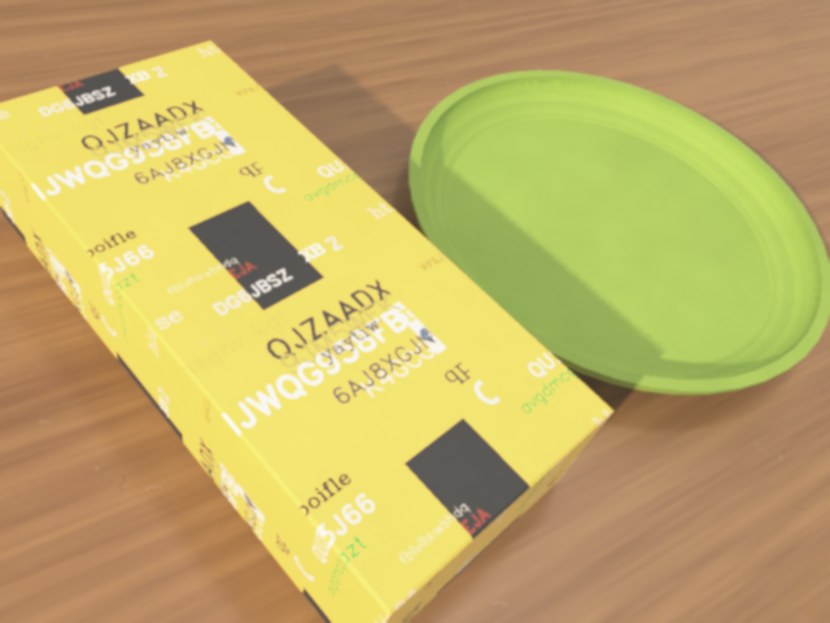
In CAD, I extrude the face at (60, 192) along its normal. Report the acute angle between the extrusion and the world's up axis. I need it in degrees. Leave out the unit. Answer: 0
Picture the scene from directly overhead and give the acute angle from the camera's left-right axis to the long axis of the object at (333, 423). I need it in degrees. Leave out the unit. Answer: 47
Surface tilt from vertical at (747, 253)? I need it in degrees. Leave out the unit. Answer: 90
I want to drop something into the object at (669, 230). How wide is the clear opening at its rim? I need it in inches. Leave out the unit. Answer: 7.3
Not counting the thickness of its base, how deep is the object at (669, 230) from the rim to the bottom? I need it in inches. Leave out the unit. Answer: 0.6
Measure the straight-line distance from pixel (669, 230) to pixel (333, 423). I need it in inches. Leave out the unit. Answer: 8.6
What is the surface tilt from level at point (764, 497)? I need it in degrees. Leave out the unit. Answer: 0
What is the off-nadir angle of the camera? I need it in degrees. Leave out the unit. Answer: 40
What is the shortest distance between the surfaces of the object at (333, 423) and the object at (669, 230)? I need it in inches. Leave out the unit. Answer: 0.7
